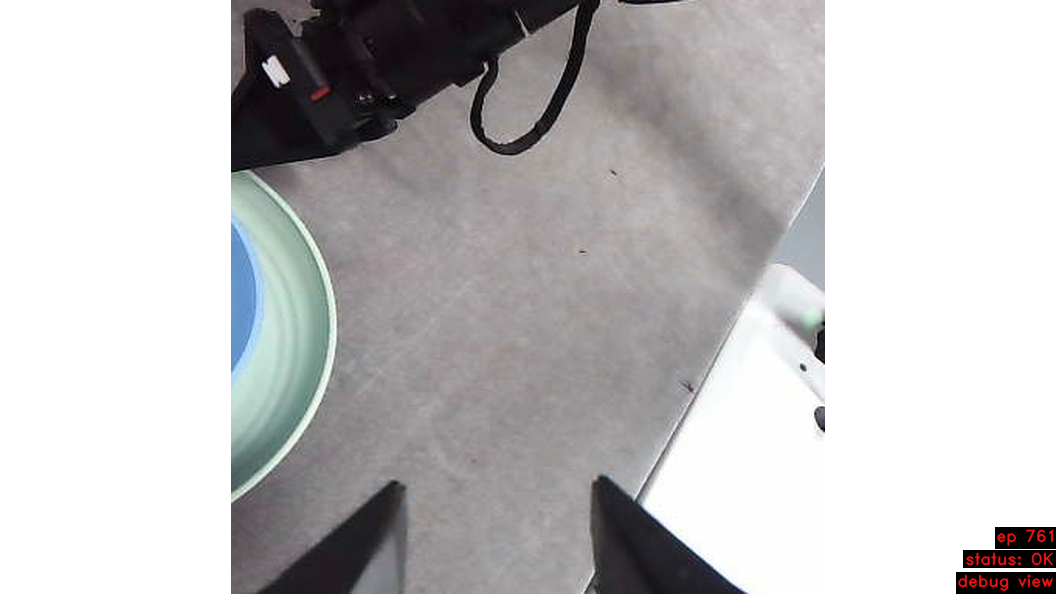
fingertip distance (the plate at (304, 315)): 0.23 meters
